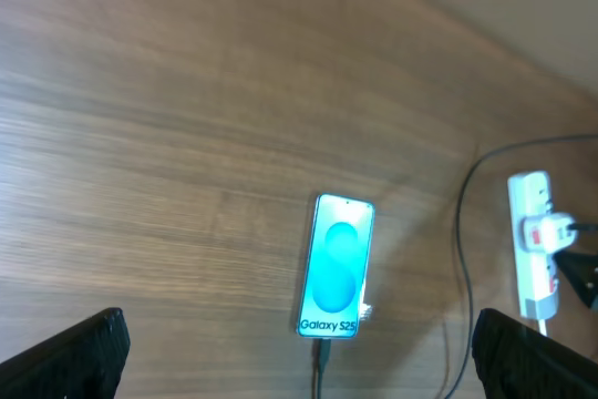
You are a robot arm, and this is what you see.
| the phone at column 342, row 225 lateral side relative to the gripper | right |
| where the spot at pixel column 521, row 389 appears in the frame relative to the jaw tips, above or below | below |
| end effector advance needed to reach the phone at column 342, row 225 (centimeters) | 25.2 |
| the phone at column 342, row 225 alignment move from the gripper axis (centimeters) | right: 3.9 and down: 11.5 |
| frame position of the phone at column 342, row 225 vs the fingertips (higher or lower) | higher |
